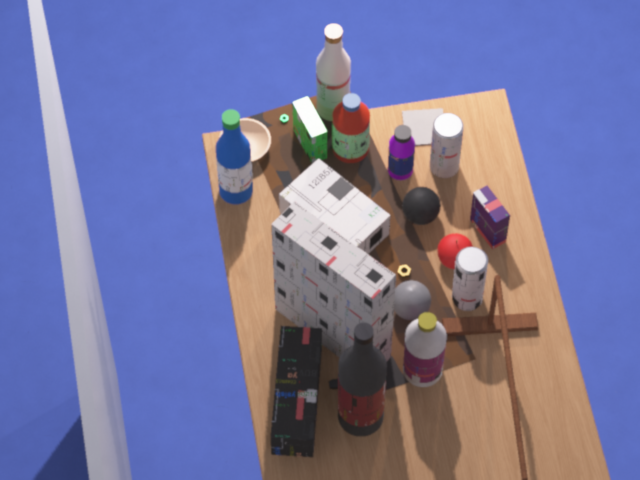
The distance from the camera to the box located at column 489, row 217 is 3.4 metres.
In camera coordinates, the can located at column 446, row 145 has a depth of 3.4 metres.
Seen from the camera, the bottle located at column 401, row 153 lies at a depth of 3.4 metres.
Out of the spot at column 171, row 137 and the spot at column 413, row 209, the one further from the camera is the spot at column 171, row 137.
